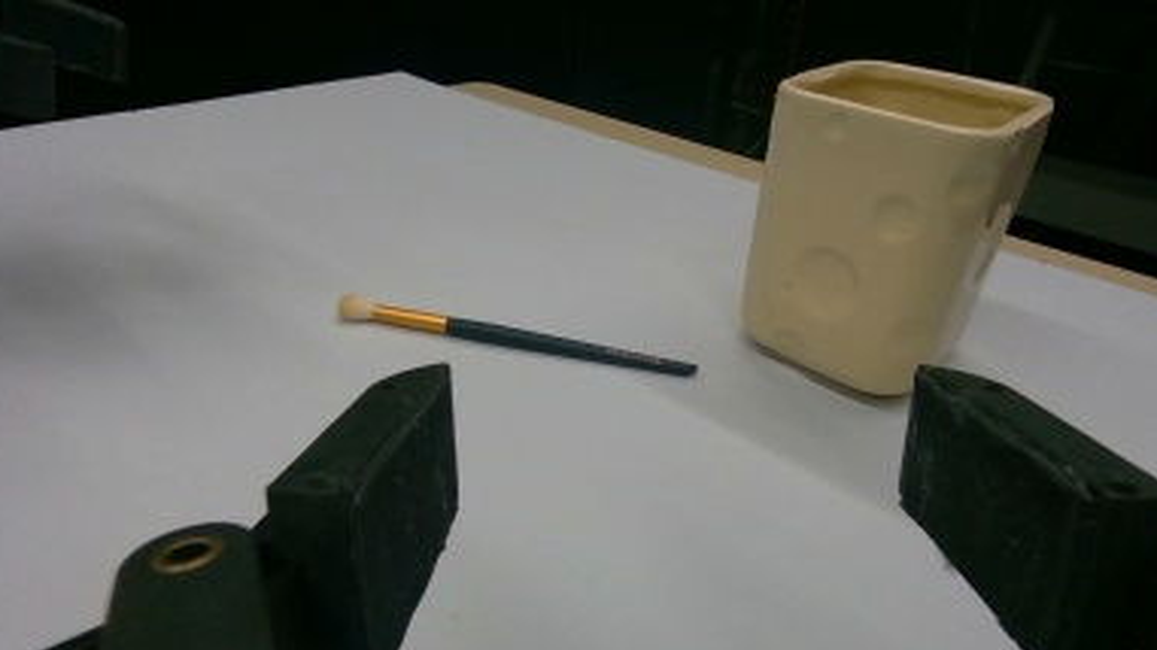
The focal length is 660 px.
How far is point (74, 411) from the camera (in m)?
0.236
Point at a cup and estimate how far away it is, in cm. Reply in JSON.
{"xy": [906, 144], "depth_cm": 20.7}
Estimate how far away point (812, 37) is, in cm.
188.9
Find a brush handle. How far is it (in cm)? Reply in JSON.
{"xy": [472, 329], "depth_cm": 28.3}
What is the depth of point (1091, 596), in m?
0.061
